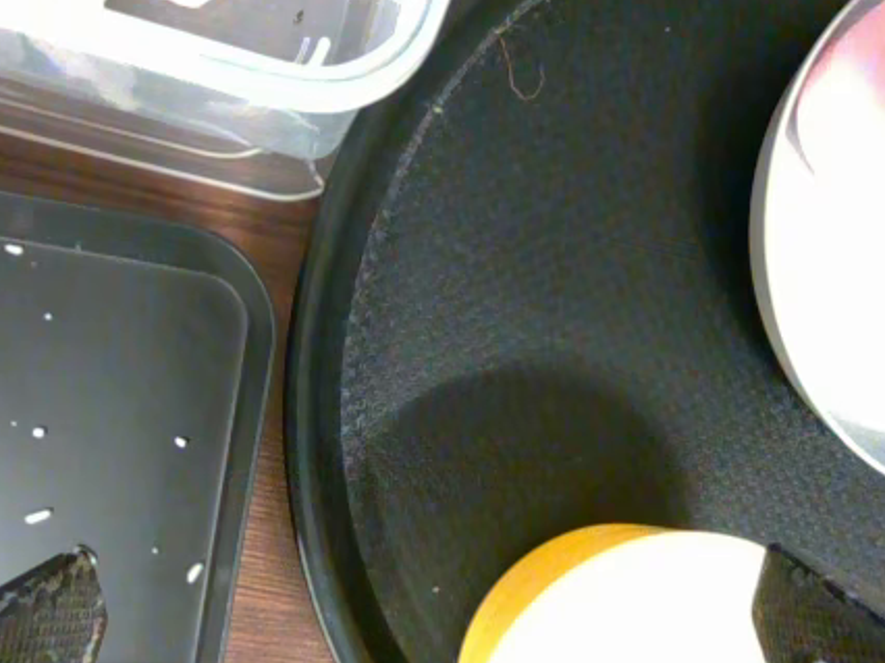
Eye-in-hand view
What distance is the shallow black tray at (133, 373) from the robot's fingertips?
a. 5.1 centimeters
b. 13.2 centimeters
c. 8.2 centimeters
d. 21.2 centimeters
b. 13.2 centimeters
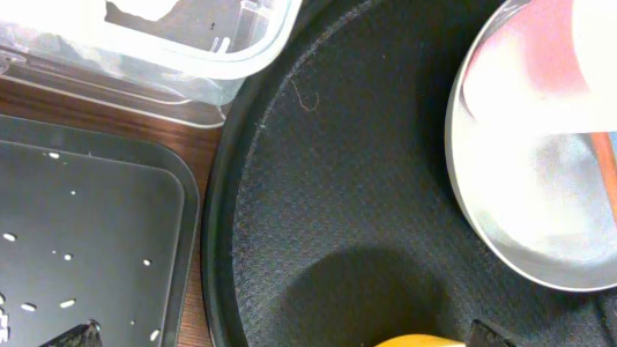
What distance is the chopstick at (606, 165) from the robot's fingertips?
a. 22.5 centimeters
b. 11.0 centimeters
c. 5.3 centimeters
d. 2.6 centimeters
a. 22.5 centimeters
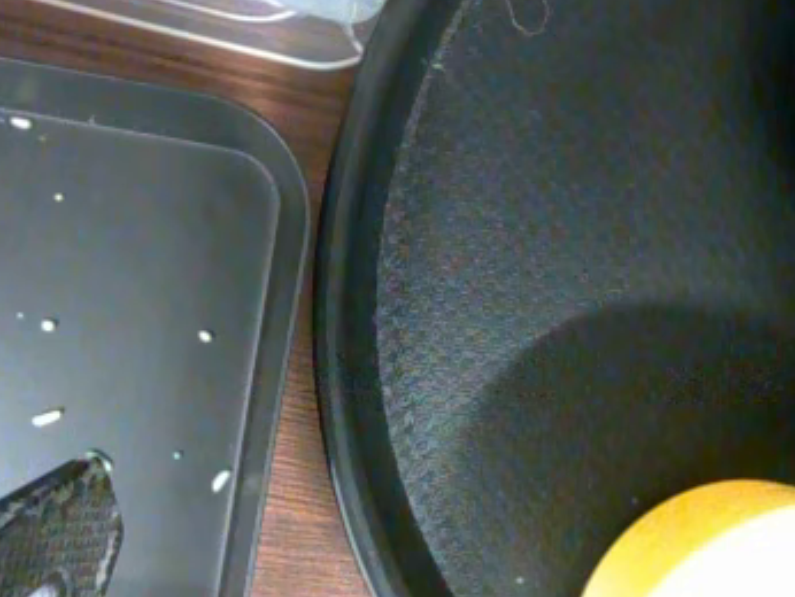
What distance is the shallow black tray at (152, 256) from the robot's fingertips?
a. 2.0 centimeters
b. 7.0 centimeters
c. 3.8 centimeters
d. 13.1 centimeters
d. 13.1 centimeters
